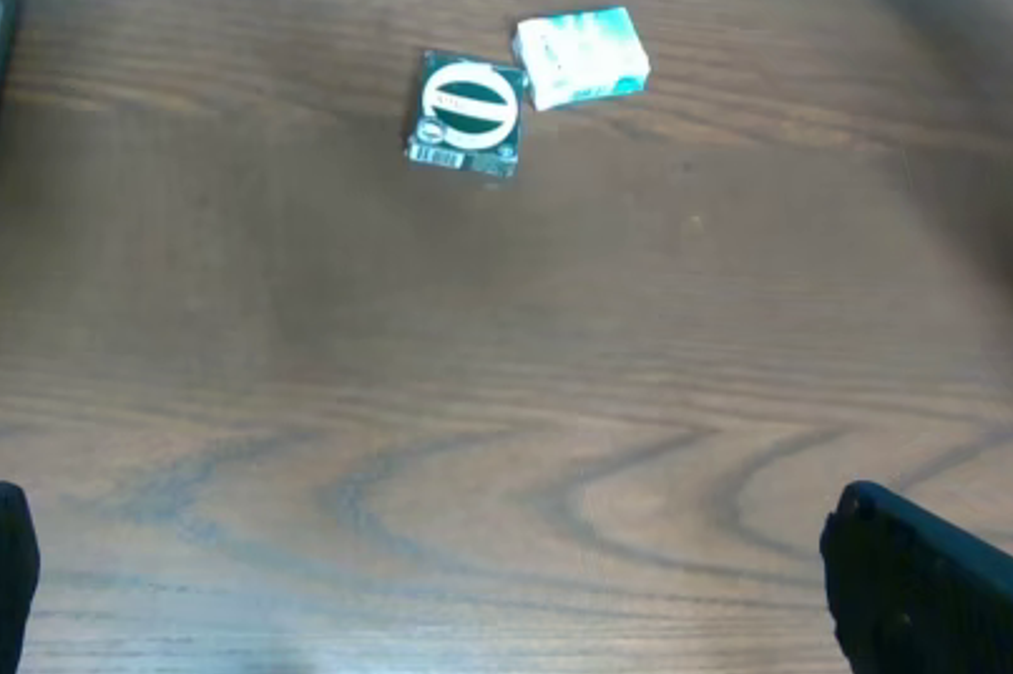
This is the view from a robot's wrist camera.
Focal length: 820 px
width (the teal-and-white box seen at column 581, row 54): 74 mm
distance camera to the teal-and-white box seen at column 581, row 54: 493 mm
